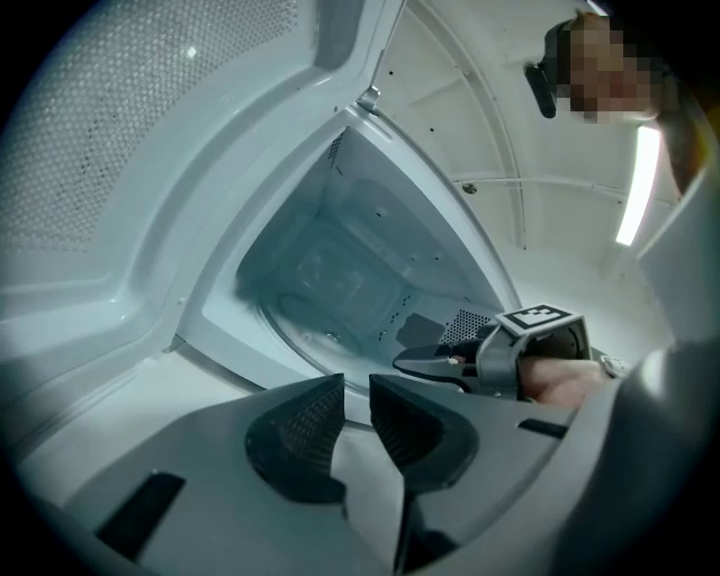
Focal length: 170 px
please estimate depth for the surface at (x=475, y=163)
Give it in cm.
Close to 193.7 centimetres.
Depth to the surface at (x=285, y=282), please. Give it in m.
Around 0.340 metres.
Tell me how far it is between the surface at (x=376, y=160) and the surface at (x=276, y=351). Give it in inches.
About 7.0 inches.
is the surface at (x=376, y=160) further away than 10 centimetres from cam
yes
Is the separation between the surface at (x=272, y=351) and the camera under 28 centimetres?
yes
